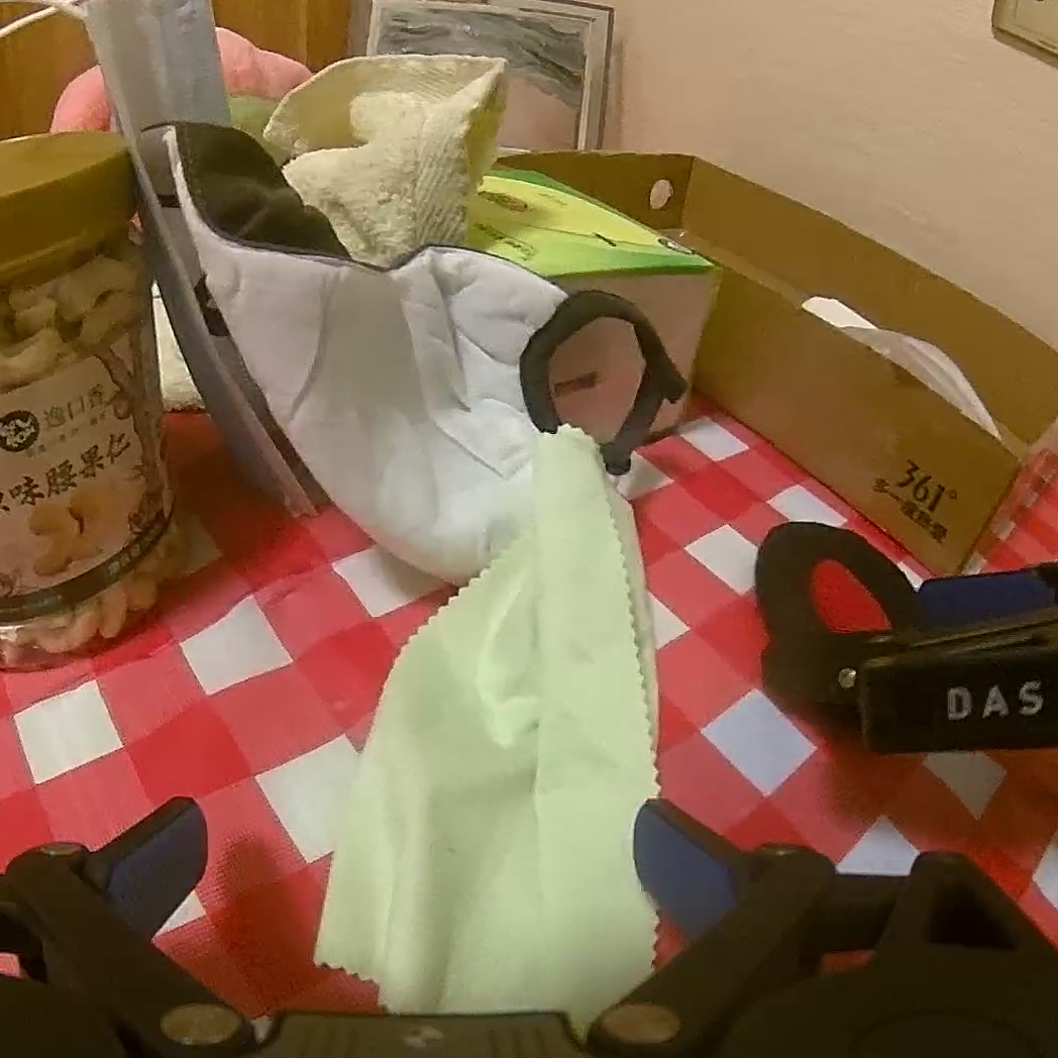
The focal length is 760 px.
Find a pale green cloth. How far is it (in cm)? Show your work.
Location: (524, 755)
Edge pixels: (377, 709), (656, 737)
Size in pixels = sqrt((656 - 377)^2 + (737 - 709)^2) = 280 px
Actual size ≈ 7.0 cm
Distance from the camera = focal length * actual size / size in pixels = 760 * 7.0 / 280 = 19.0 cm
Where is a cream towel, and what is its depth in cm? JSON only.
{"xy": [413, 180], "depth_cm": 20.4}
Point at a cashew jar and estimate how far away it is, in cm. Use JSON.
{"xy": [9, 412], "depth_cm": 15.4}
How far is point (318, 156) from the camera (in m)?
0.248
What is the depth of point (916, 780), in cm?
19.4
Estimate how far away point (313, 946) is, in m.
0.162
